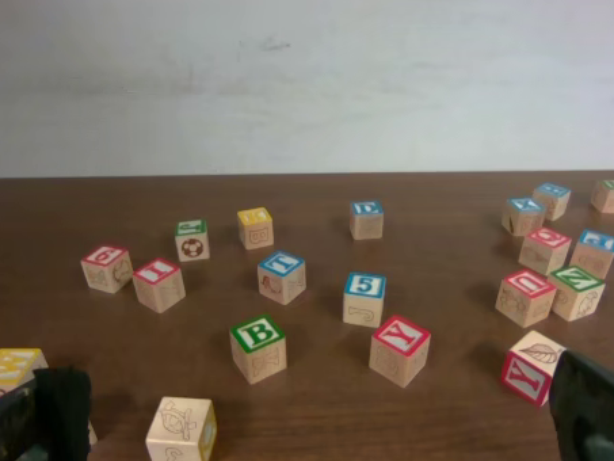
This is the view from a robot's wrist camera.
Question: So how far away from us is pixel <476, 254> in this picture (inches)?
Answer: roughly 17.4 in

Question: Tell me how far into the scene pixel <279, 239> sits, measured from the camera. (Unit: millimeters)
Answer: roughly 472 mm

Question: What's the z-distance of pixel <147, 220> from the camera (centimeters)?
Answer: roughly 51.8 cm

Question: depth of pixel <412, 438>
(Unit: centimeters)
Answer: roughly 26.7 cm

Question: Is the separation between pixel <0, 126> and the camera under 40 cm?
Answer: no

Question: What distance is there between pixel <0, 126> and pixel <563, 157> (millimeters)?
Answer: roughly 777 mm

